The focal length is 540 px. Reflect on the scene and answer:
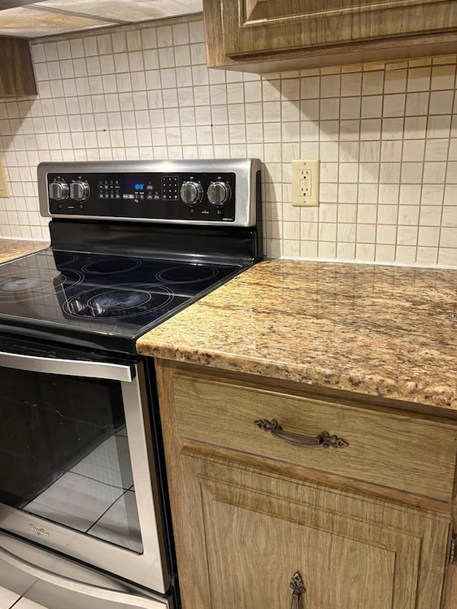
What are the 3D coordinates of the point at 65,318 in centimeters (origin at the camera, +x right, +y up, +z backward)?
(-34, -3, -113)

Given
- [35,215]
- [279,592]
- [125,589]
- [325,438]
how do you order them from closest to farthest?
1. [325,438]
2. [279,592]
3. [125,589]
4. [35,215]

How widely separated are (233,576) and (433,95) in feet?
3.78

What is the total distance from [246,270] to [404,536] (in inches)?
29.5

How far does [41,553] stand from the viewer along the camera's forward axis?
55.1 inches

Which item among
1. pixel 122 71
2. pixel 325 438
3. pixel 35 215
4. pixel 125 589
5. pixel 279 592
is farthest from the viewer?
pixel 35 215

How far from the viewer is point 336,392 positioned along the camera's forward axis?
0.89 metres

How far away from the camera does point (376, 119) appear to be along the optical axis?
1.30 m

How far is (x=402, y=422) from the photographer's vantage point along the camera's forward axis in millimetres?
843

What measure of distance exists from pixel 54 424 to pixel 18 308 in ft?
0.92

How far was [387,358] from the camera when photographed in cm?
87

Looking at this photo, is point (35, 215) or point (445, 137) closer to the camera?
point (445, 137)

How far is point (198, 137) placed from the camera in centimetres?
152

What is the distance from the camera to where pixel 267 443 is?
0.98 meters

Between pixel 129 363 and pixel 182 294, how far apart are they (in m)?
0.27

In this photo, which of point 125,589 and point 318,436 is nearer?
point 318,436

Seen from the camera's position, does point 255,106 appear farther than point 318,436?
Yes

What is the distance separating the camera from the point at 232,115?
1457mm

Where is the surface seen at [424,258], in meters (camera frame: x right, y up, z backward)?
(0.49, 0.12, -1.36)

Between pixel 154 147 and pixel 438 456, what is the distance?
1169mm

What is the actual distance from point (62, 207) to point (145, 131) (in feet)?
1.19

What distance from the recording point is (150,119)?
1572 mm

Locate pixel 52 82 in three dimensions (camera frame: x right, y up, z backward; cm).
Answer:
(-55, 69, -169)
